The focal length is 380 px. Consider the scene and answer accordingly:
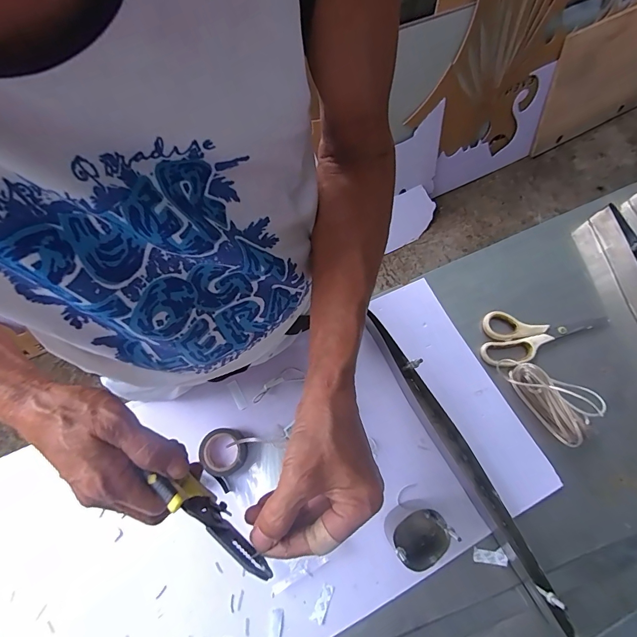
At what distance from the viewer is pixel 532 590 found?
0.432 m

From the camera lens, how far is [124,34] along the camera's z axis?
0.504ft

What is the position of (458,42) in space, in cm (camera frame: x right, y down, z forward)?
(39.8, -78.3, 107.0)

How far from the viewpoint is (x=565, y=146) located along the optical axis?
1.632 meters

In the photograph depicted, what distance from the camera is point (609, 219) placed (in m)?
0.562

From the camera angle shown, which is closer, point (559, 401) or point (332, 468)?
point (332, 468)

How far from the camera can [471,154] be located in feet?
4.812

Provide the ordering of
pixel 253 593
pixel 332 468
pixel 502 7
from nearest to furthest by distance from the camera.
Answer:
pixel 332 468 → pixel 253 593 → pixel 502 7

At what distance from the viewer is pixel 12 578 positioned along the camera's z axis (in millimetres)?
433

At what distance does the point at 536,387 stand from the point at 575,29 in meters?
1.557

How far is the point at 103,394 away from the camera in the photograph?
0.272m

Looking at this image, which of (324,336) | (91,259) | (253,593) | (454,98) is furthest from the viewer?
(454,98)

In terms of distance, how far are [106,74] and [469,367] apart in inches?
19.40

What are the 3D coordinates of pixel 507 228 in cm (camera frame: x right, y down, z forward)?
(73.9, -35.3, 147.5)

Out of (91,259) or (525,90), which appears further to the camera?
(525,90)

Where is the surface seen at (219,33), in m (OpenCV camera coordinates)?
(-0.046, -0.133, 0.176)

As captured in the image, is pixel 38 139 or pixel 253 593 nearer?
pixel 38 139

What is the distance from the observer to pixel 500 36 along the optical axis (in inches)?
44.11

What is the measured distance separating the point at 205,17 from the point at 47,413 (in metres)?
0.256

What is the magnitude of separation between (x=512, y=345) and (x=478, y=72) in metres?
1.069

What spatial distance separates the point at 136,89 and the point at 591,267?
0.667 meters

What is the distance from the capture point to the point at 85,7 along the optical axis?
0.461 ft

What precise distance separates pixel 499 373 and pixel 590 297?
0.710 ft
